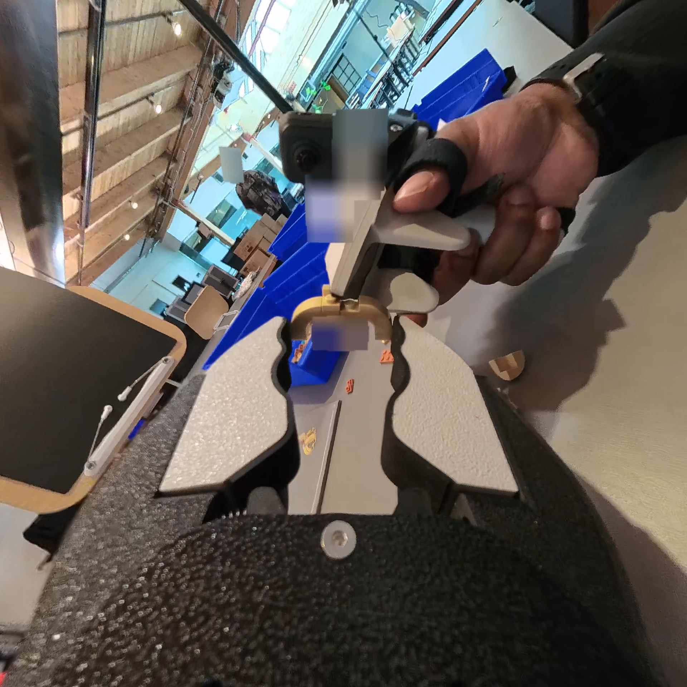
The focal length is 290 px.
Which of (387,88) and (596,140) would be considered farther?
(387,88)

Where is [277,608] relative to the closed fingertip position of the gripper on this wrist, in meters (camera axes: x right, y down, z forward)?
(-0.009, 0.049, -0.101)

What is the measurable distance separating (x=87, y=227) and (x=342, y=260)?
6.520 metres

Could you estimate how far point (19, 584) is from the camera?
13.914 ft

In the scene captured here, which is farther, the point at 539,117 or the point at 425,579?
the point at 539,117

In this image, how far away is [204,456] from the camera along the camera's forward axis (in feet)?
0.218

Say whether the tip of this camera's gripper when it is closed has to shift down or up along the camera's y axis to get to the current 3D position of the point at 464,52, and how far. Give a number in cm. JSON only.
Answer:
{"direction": "up", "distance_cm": 126.6}

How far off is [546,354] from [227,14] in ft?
23.608

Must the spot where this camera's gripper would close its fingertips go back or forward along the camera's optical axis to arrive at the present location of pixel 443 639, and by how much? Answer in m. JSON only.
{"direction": "back", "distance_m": 0.104}

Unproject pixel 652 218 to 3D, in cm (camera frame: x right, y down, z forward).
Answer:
(19.1, -7.7, 17.8)

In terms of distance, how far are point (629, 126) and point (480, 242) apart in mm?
105

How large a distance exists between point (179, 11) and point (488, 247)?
654.2 centimetres

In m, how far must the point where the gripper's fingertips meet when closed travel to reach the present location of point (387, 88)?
6.316

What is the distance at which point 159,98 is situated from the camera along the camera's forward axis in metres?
4.891

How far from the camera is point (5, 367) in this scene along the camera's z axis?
0.453m

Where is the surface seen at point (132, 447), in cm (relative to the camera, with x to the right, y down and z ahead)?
(-5.0, 2.5, 6.8)

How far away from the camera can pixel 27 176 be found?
8.032ft

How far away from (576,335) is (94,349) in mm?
665

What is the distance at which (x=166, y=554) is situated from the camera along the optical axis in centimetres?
4.7

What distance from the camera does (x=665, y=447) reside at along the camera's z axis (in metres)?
0.121

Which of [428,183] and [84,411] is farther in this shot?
[84,411]

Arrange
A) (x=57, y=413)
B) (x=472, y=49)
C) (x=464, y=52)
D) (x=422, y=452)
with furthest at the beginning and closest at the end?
(x=464, y=52), (x=472, y=49), (x=57, y=413), (x=422, y=452)

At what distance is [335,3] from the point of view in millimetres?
2853

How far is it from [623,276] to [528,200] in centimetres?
7.4

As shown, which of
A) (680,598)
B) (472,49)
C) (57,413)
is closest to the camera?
(680,598)

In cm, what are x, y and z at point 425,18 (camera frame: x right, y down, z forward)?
(121.9, -483.1, 427.9)

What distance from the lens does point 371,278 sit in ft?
0.586
